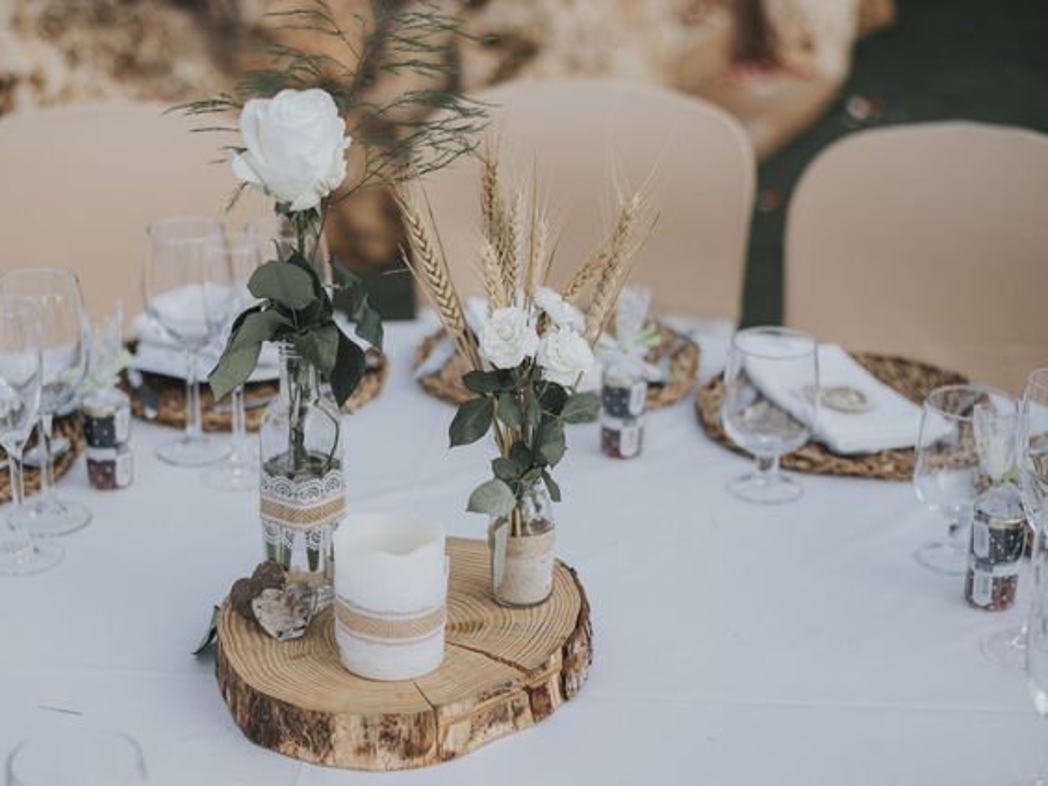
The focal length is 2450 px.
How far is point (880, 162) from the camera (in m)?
2.885
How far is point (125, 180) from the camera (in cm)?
296.7
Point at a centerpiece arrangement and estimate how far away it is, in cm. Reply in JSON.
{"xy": [524, 356], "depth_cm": 185.4}
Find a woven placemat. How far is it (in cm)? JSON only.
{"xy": [655, 395], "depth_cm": 239.7}
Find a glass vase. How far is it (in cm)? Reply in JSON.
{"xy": [301, 481], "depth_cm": 190.5}
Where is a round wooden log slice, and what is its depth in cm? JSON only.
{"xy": [423, 709], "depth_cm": 179.2}
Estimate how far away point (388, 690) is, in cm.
182.7
